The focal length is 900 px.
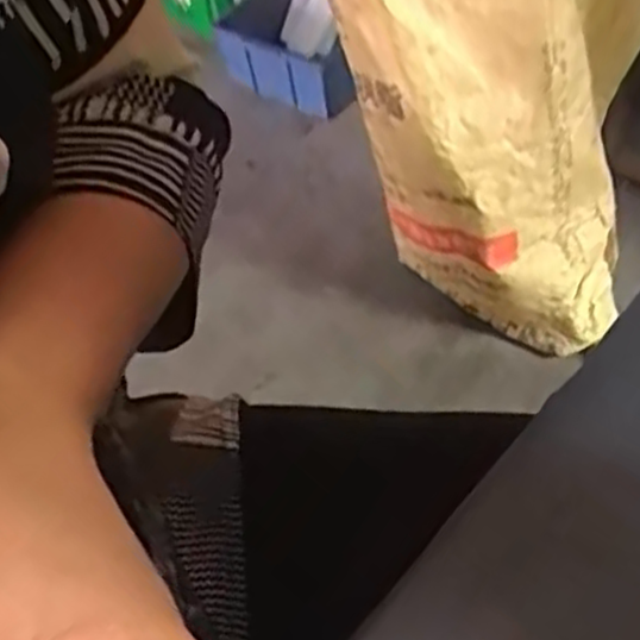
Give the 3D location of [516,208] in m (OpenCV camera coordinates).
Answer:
(0.232, -0.131, 1.042)

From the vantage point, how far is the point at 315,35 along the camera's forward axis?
1.569 m

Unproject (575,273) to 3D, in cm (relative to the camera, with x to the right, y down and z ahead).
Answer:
(31.9, -5.9, 109.6)

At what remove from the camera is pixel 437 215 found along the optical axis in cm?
109.4

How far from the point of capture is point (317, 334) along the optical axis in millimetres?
1330

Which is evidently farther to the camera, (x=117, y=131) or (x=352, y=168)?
(x=352, y=168)

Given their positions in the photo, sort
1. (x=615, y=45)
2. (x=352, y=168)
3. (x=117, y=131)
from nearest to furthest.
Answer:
(x=117, y=131) < (x=615, y=45) < (x=352, y=168)

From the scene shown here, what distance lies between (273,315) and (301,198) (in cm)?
25.7

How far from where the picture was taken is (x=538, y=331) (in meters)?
1.140

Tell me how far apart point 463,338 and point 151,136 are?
949 millimetres

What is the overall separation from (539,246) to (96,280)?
2.898ft

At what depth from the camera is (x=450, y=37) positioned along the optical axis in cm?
95.5

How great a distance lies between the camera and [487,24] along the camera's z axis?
0.934 metres

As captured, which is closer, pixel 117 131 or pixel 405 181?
pixel 117 131

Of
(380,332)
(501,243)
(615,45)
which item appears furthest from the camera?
(380,332)

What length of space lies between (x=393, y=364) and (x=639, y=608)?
1.045 metres

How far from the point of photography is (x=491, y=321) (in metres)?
1.188

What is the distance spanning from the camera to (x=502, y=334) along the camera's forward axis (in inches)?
46.68

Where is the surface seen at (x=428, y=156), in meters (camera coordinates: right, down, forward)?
(0.125, -0.186, 1.021)

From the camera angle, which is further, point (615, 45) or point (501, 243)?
point (501, 243)

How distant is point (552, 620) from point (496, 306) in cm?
94.7

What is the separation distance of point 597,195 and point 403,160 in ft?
0.779

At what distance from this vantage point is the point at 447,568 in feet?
0.779
